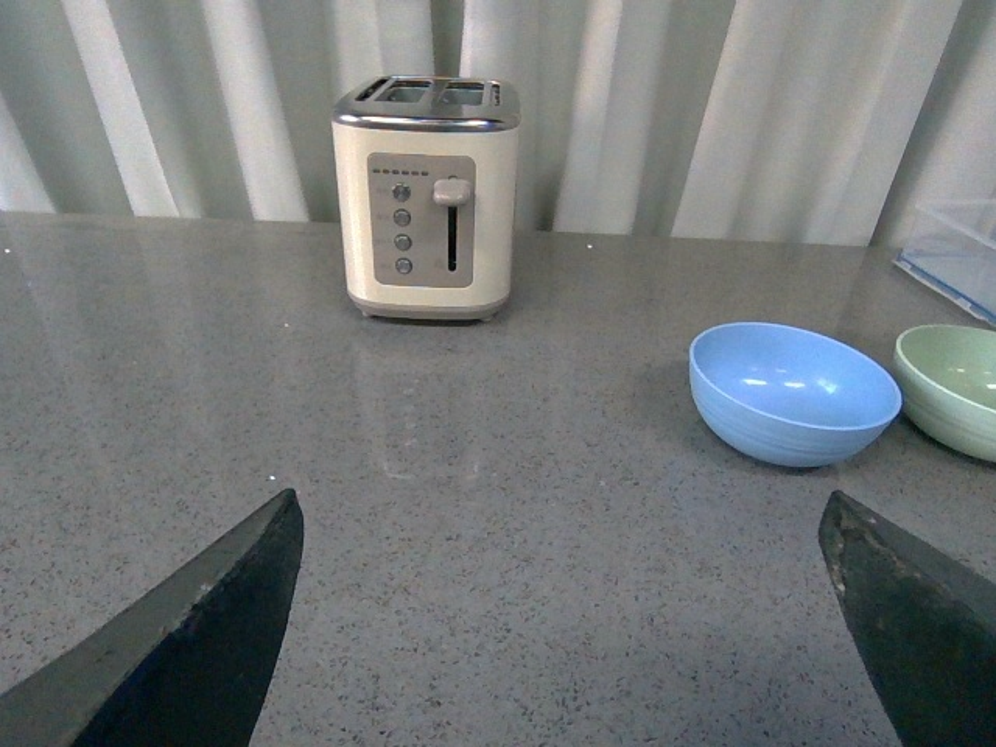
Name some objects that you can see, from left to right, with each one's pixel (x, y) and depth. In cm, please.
cream toaster: [425, 167]; 47.0 cm
white curtain: [764, 120]; 72.6 cm
blue bowl: [778, 394]; 45.9 cm
green bowl: [945, 375]; 48.5 cm
clear plastic container: [951, 245]; 66.5 cm

